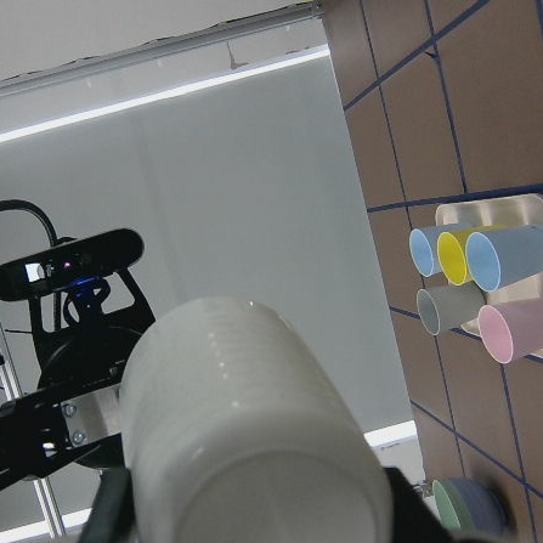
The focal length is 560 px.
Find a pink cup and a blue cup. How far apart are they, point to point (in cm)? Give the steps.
Pink cup: pixel (516, 328), depth ~ 67.8 cm
Blue cup: pixel (503, 255), depth ~ 66.1 cm
Gap across the image ~ 9.0 cm
Depth gap = 67.8 - 66.1 = 1.7 cm
Total distance = sqrt(gap across the image**2 + depth gap**2) = sqrt(9.0**2 + 1.7**2) = 9.2 cm
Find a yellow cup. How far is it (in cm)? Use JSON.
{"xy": [452, 243], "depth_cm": 77.6}
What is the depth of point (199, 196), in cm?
236.0
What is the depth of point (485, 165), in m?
0.790
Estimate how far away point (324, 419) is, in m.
0.127
